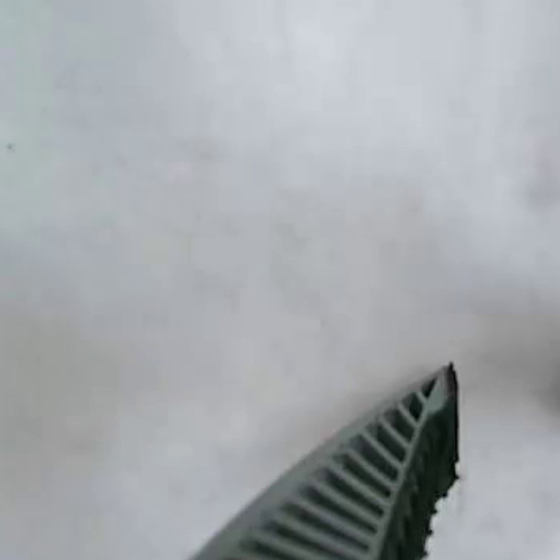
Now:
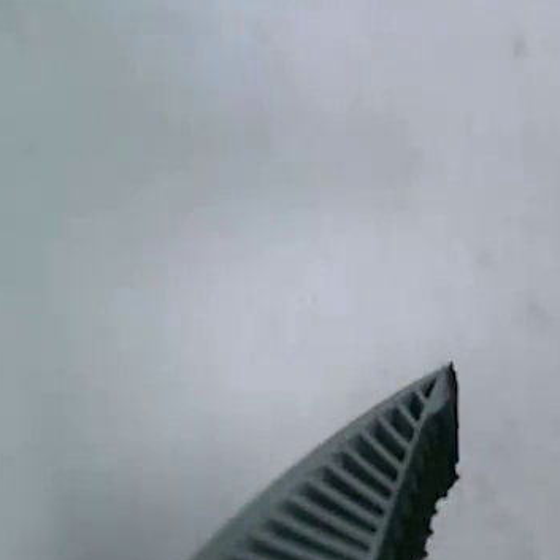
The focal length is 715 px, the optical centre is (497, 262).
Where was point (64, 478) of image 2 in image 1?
out of view
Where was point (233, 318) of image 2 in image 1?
out of view
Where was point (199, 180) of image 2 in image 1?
out of view
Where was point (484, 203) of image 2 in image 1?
out of view
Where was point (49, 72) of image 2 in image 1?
out of view
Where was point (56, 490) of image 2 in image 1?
out of view
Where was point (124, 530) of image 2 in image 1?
out of view
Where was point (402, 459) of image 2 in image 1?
on the gripper
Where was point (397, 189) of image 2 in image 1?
out of view
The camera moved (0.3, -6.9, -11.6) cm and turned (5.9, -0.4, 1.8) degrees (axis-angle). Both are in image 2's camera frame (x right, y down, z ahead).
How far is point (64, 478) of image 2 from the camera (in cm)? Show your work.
Match in image 1: out of view, so can't triangulate
Estimated depth ≈ 24.8 cm
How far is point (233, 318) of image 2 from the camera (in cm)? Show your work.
Match in image 1: out of view, so can't triangulate
Estimated depth ≈ 23.3 cm
